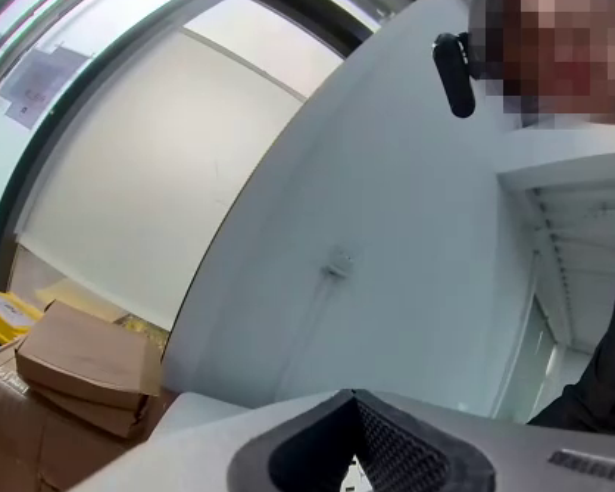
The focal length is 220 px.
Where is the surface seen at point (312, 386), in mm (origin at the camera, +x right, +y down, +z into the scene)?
(2, 472, 661)

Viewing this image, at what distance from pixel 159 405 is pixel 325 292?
1.839ft

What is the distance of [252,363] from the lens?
0.60 meters

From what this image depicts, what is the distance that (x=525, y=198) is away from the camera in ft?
3.89

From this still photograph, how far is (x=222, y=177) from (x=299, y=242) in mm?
495

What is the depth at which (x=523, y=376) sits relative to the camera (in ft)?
6.00

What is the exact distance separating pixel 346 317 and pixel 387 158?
0.63 meters

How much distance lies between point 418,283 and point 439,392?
0.67 metres

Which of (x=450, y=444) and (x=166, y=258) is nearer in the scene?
(x=450, y=444)

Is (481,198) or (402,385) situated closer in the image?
(402,385)

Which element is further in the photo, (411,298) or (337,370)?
(411,298)

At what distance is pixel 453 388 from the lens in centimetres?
94.4

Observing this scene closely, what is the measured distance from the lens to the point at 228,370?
0.57 meters

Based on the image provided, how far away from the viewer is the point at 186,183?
873 mm

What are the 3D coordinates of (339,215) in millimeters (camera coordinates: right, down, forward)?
(102, -101, 731)

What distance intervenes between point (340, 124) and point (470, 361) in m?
1.45

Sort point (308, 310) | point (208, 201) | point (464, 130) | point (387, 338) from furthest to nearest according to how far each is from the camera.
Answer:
point (464, 130), point (208, 201), point (387, 338), point (308, 310)

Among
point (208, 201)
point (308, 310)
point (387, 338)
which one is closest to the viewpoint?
point (308, 310)

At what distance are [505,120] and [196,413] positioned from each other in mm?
2544

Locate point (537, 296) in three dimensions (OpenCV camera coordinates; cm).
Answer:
(297.8, 56.1, 189.8)

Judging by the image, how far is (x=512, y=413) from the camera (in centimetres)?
178.9

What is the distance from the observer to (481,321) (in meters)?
1.05

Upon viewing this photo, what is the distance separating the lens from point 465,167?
102.1 centimetres
